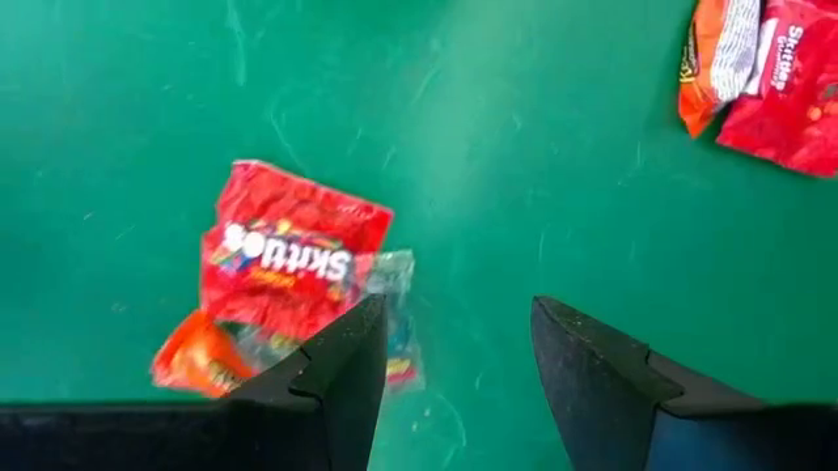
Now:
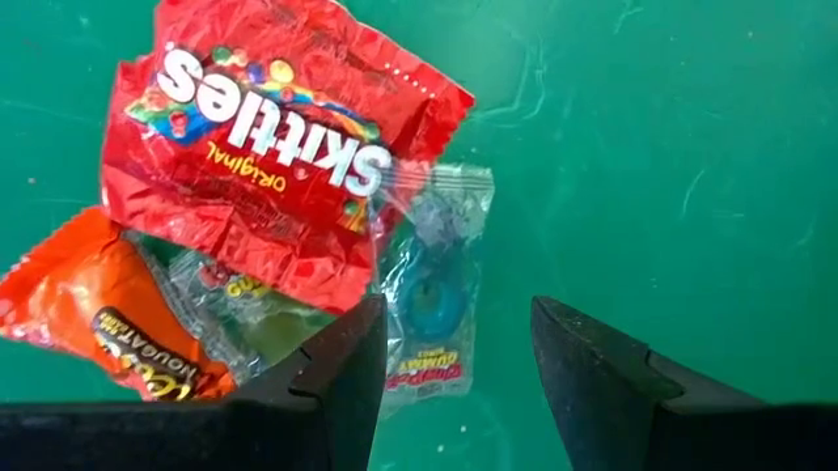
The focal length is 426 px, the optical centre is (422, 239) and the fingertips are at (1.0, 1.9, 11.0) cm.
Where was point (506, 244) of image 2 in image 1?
[428, 292]
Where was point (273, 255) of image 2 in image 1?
[293, 320]
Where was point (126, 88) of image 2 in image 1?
[208, 247]
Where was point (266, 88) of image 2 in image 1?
[277, 234]
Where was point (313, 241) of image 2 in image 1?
[314, 309]
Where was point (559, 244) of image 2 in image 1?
[462, 287]
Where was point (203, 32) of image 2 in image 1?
[243, 212]
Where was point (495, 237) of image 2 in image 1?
[420, 289]
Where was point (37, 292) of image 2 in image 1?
[175, 358]
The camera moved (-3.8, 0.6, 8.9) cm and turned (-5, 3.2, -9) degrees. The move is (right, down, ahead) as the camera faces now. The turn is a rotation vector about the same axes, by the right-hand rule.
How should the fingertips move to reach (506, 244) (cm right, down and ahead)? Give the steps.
In image 1: (428, 292)
Lens distortion: small
Without the rotation = (428, 292) rotated by (5, -3.2, 9) degrees = (399, 253)
Parallax in x = 399 - 506 = -107 px
Pixels from centre = 399 - 422 = -23 px
Depth = (focal length * move right - pixels from centre * move ahead) / parallax = (426 * (-3.8) - (-23) * 8.9) / (-107) = (-1618.8 - (-204.7)) / (-107) = -1414.1 / (-107) = 13.2 cm
Right of the camera = (x - centre x) * depth / focal length = (506 - 422) * 13.2 / 426 = 2.6 cm
Down from the camera = (y - centre y) * depth / focal length = (244 - 239) * 13.2 / 426 = 0.2 cm
Offset = (right, down, depth) - fingertips = (2.6, 0.2, 13.2) - (1.0, 1.9, 11.0) = (1.6, -1.7, 2.2) cm
Would closing now pinch that exact spot? no
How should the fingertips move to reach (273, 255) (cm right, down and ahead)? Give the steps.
In image 1: (293, 320)
Lens distortion: small, but the parallax is too slight for a reliable depth
Depth ≈ 11.2 cm
Right of the camera = (x - centre x) * depth / focal length = (273 - 422) * 11.2 / 426 = -3.9 cm
Down from the camera = (y - centre y) * depth / focal length = (255 - 239) * 11.2 / 426 = 0.4 cm
Offset = (right, down, depth) - fingertips = (-3.9, 0.4, 11.2) - (1.0, 1.9, 11.0) = (-4.9, -1.5, 0.2) cm
Would closing now pinch that exact spot? maybe
